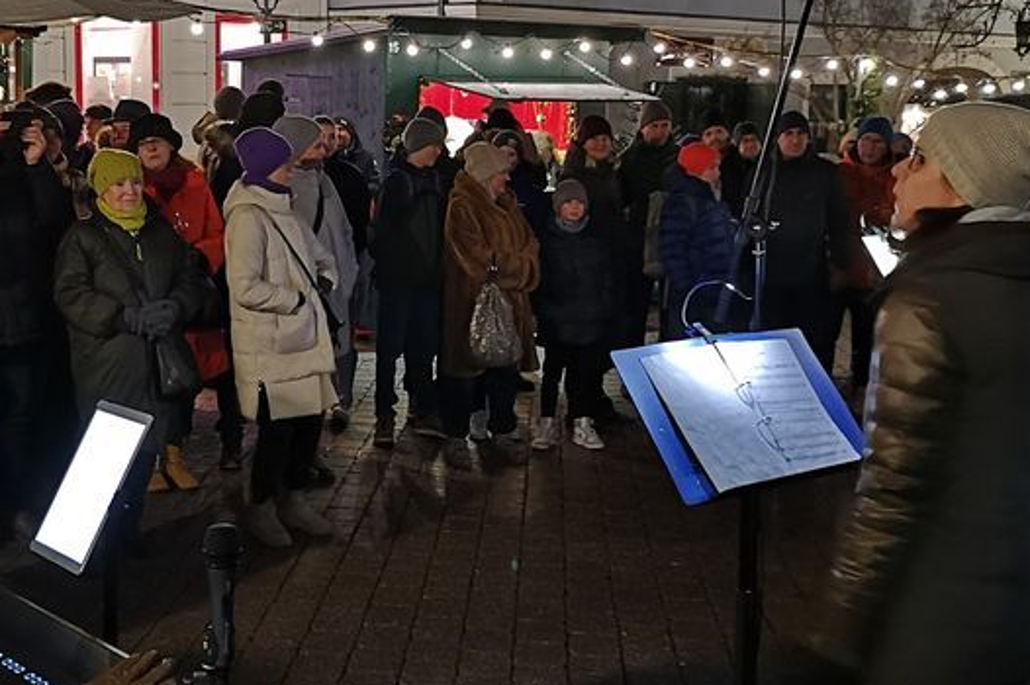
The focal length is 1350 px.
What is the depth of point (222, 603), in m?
2.62
